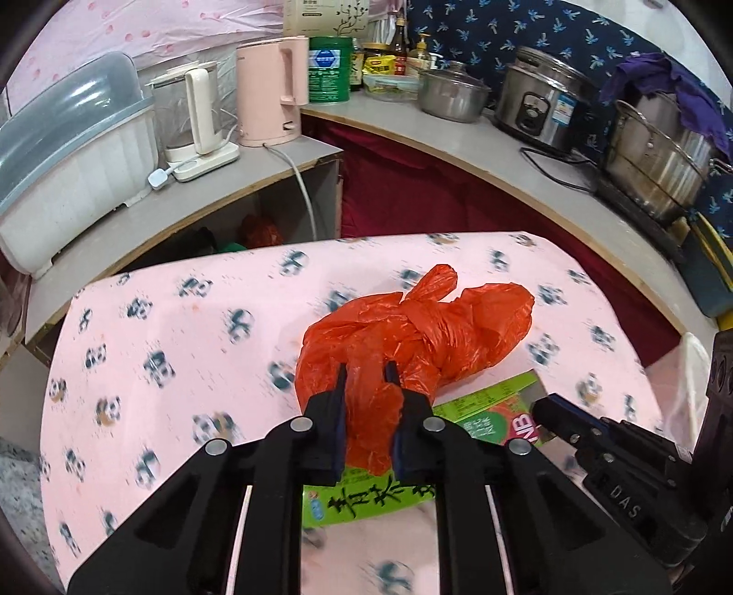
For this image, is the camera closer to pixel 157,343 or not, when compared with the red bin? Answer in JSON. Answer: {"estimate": null}
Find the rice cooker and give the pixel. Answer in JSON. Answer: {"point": [545, 114]}
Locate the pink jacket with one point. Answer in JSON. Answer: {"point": null}
